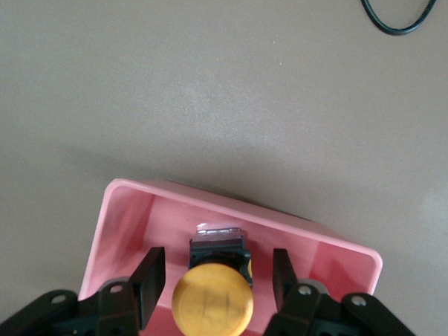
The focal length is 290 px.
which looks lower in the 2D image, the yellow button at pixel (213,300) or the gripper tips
In the 2D image, the yellow button at pixel (213,300) appears lower than the gripper tips.

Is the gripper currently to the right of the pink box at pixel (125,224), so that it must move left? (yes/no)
Yes

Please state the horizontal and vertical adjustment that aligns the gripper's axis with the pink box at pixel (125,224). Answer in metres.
The in-plane displacement from the gripper axis to the pink box at pixel (125,224) amounts to 0.056 metres left and 0.020 metres up.

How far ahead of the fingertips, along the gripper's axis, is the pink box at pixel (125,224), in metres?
The pink box at pixel (125,224) is 0.007 metres ahead.

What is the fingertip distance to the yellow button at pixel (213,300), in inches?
1.3 inches, roughly.

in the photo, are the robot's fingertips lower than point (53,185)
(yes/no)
Yes.

